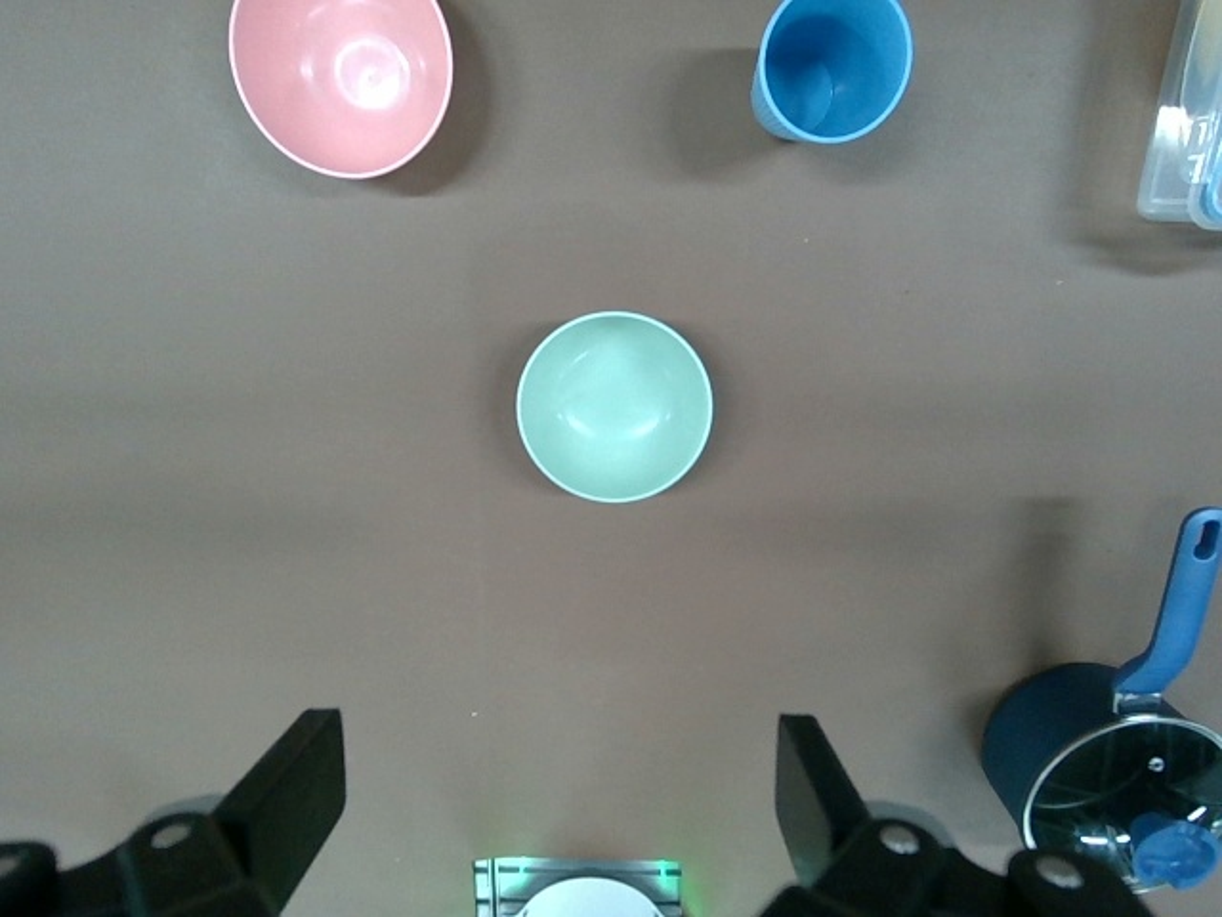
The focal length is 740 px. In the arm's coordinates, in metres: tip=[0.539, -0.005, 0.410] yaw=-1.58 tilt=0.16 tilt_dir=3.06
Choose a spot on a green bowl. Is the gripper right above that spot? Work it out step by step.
Green bowl: at (613, 392)
Going straight down, the gripper lands at: (602, 393)
Gap right in the image ≈ 0.009 m
Gap up in the image ≈ 0.000 m
Image right, in the arm's axes = (cos(yaw), sin(yaw)) = (cos(-1.58), sin(-1.58)) = (-0.009, -1.000)
Image up, in the arm's axes = (-sin(yaw), cos(yaw)) = (1.000, -0.009)
Move = gap right * image right + gap up * image up = 0.009 * (-0.009, -1.000) + 0.000 * (1.000, -0.009) = (0.000, -0.009) m
Goal = tip + move = (0.539, -0.005) + (0.000, -0.009) = (0.539, -0.014) m
Distance to move = sqrt(0.000^2 + (-0.009)^2) = 0.009 m
Lined up (within 0.02 m)? 0.009 < 0.02, so yes
